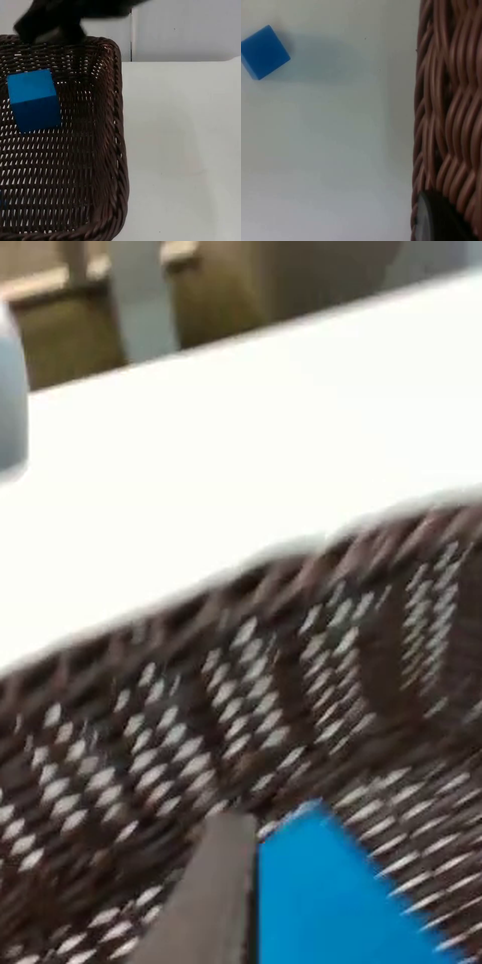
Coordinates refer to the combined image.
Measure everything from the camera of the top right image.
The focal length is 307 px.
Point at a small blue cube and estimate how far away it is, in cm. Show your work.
Position in the image: (261, 52)
Endpoints: (243, 65), (280, 41)
Size in pixels = √((280 - 243)² + (65 - 41)²) = 44 px
Physical size ≈ 3.5 cm
Depth = focal length · physical size / size in pixels = 307 · 3.5 / 44 = 24.4 cm
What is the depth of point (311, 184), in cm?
29.0
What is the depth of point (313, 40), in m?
0.277
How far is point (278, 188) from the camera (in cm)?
27.9
